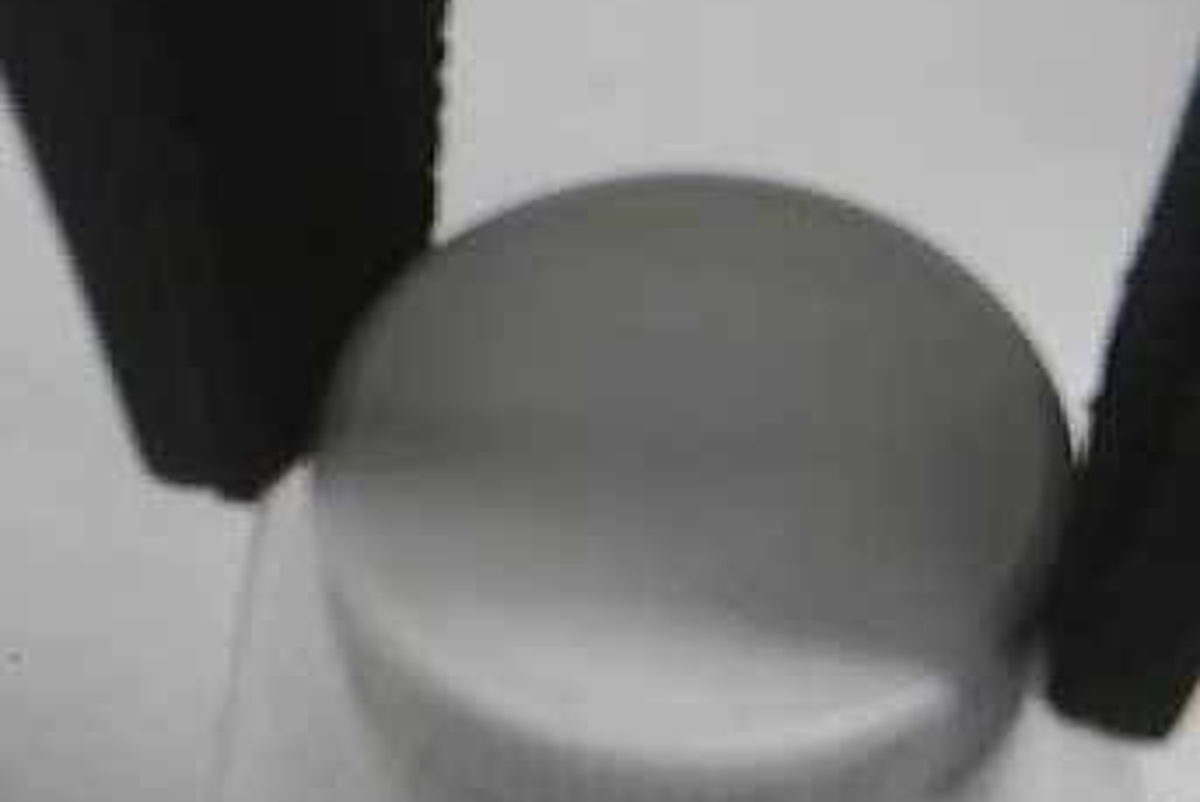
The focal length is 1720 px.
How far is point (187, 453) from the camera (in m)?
0.083
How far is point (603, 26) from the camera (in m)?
0.265
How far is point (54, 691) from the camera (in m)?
0.195
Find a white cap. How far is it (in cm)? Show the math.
Pixel: (694, 474)
Endpoints: (317, 483), (1024, 640)
Apparent span = sqrt((1024 - 317)^2 + (640 - 483)^2) = 724 px
Physical span ≈ 3.4 cm
Distance = focal length * physical span / apparent span = 1720 * 3.4 / 724 = 8.1 cm
